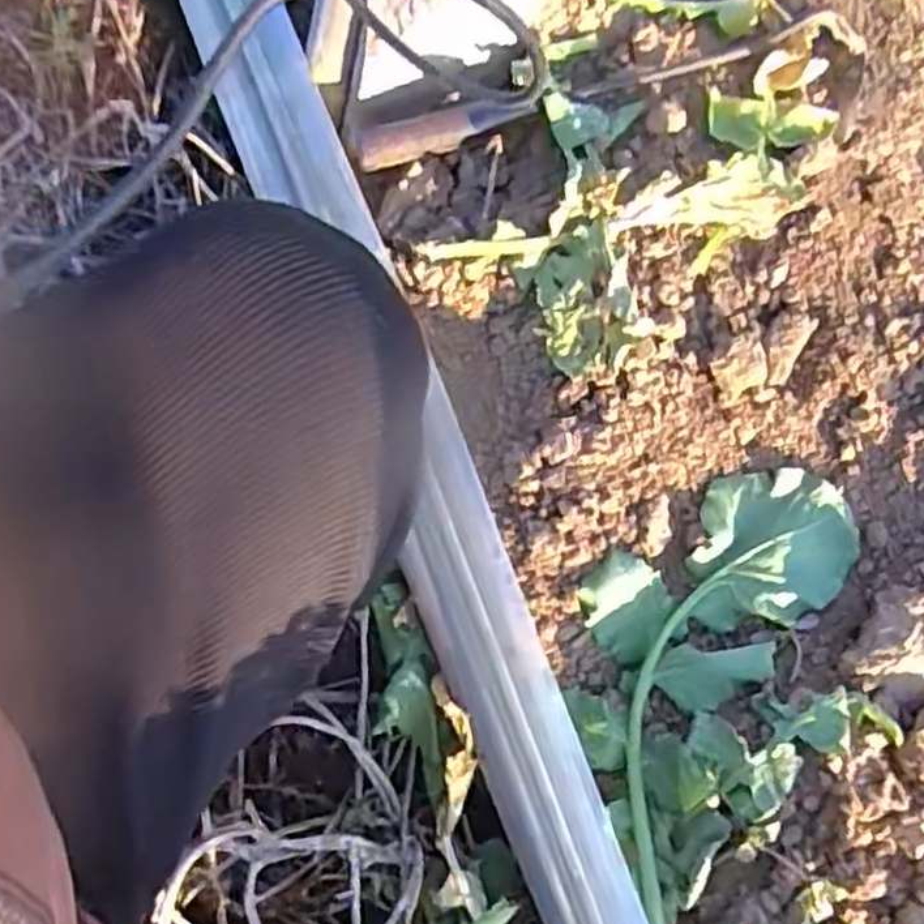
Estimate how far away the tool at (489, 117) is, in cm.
53.1
